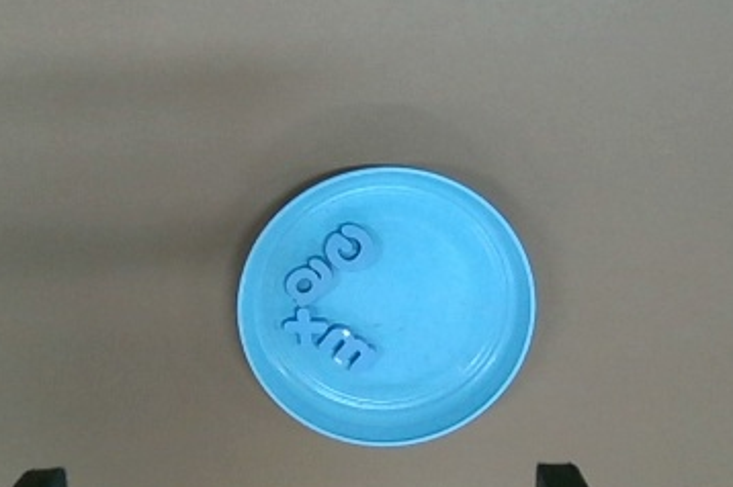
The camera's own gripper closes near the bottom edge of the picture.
In the gripper's forward direction, the gap from the tips to the blue plate near (x=465, y=310) measures 377 mm.
Compared with the jaws, the blue plate near (x=465, y=310) is off to the right.
